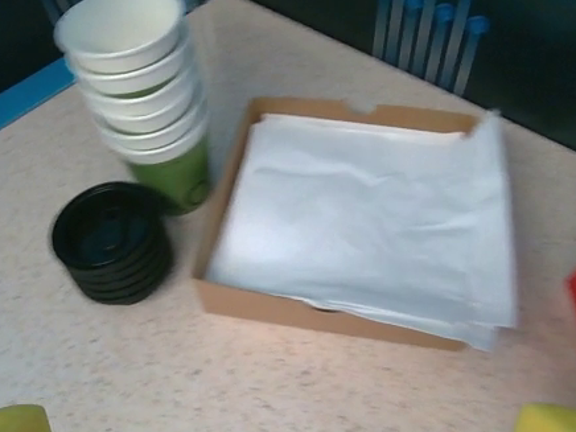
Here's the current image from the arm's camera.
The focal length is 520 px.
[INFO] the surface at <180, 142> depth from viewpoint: 41.3 cm
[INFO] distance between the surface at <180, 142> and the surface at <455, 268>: 23.2 cm
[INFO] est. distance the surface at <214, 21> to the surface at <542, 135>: 43.2 cm
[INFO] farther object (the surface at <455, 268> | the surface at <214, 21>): the surface at <214, 21>
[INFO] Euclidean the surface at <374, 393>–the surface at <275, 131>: 26.1 cm
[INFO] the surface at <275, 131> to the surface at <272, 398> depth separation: 12.3 cm
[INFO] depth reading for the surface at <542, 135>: 53.8 cm
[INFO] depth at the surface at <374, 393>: 38.5 cm
